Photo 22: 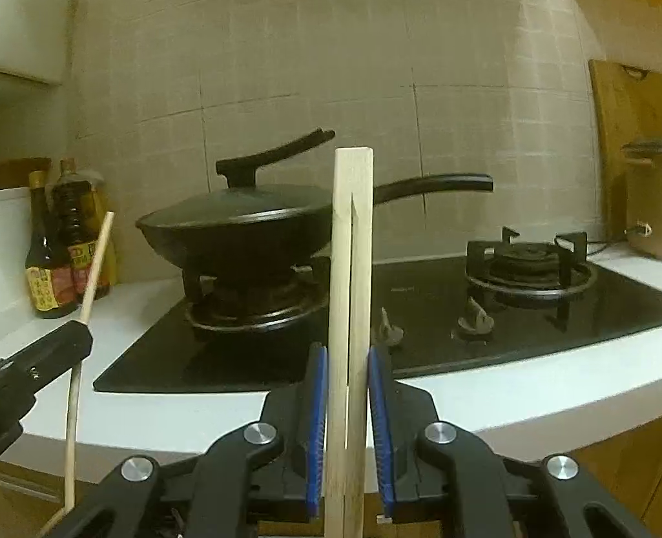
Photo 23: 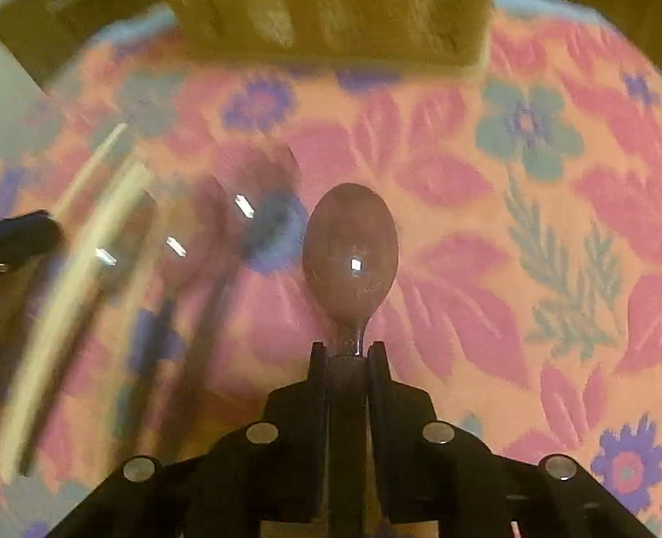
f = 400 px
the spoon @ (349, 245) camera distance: 13.5 cm.
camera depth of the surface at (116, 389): 15.6 cm.
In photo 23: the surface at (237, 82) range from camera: 20.7 cm.
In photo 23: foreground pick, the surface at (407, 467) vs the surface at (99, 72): The surface at (407, 467).
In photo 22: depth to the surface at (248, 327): 48.4 cm.
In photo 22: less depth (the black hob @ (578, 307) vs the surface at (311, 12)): The black hob @ (578, 307).
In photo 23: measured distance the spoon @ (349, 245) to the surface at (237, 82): 13.6 cm.
